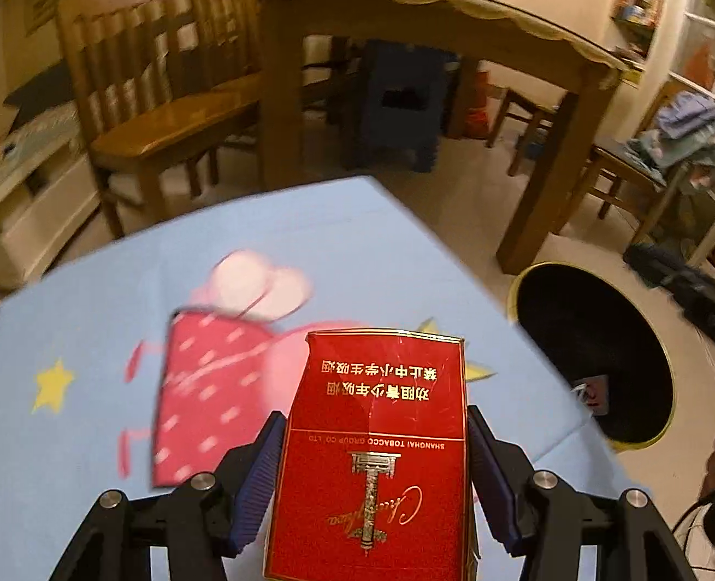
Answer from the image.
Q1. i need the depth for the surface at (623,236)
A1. 137.5 cm.

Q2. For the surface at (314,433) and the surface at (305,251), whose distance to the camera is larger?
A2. The surface at (305,251).

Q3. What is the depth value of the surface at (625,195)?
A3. 140.1 cm.

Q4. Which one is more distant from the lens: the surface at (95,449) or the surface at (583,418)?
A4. The surface at (583,418).

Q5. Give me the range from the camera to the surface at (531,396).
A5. 20.5 cm.

